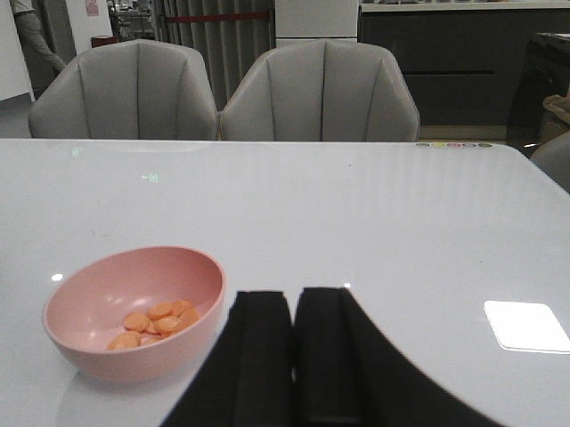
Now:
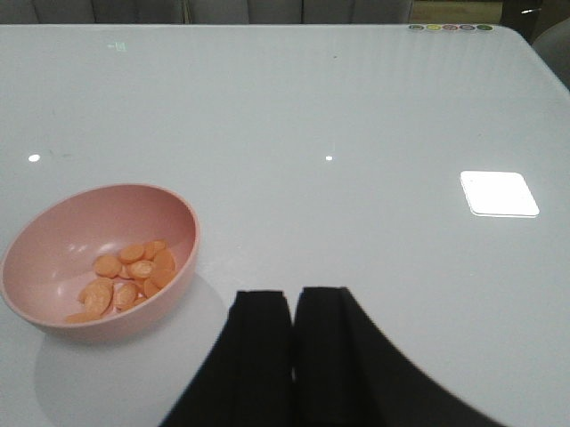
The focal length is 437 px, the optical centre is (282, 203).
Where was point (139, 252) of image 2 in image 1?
[167, 309]
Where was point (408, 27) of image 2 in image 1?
[415, 144]
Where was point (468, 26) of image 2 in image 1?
[470, 144]
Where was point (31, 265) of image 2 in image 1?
[70, 311]
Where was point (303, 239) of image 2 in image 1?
hidden
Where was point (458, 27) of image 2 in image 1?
[460, 144]
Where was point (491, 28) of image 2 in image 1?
[491, 145]
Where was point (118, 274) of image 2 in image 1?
[146, 328]
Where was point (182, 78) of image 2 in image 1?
[213, 177]
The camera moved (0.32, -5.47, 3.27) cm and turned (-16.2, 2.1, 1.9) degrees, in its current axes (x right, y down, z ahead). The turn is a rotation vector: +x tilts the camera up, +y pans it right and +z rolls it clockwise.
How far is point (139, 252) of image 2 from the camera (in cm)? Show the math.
Match in image 1: (167, 309)
Lens distortion: small
Without the rotation = (167, 309) rotated by (16.2, -2.1, -1.9) degrees = (155, 188)
Disparity in y = 188 - 252 = -64 px
Pixels from centre = 188 - 203 = -15 px
Depth = (focal length * move down - pixels from centre * move ahead) / disparity = (437 * (-5.47) - (-15) * 3.27) / (-64) = (-2390.39 - (-49.05)) / (-64) = -2341.34 / (-64) = 36.6 cm
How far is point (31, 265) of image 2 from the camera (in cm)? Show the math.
Match in image 1: (70, 311)
Lens distortion: small
Without the rotation = (70, 311) rotated by (16.2, -2.1, -1.9) degrees = (58, 193)
Disparity in y = 193 - 265 = -72 px
Pixels from centre = 193 - 203 = -10 px
Depth = (focal length * move down - pixels from centre * move ahead) / disparity = (437 * (-5.47) - (-10) * 3.27) / (-72) = (-2390.39 - (-32.7)) / (-72) = -2357.69 / (-72) = 32.7 cm
